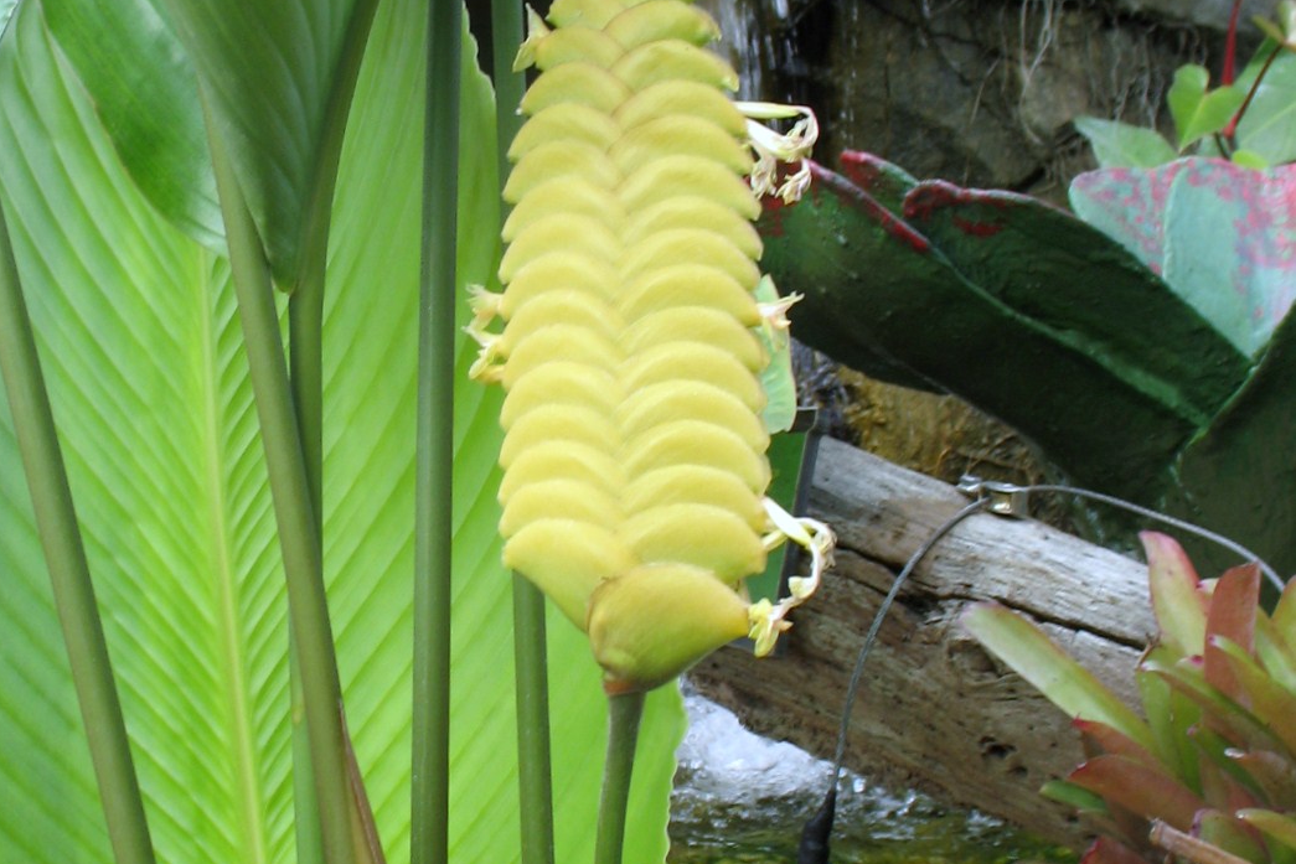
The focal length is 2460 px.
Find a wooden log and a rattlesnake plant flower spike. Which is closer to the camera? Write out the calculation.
Wooden log: pixel (930, 647), depth ≈ 141.2 cm
Rattlesnake plant flower spike: pixel (636, 324), depth ≈ 64.4 cm
Depths: 64.4 < 141.2
Closer: rattlesnake plant flower spike
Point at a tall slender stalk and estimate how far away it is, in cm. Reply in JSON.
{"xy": [525, 670], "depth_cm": 75.6}
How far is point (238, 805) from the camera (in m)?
0.901
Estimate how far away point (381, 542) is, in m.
0.913
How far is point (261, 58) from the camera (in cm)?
66.8
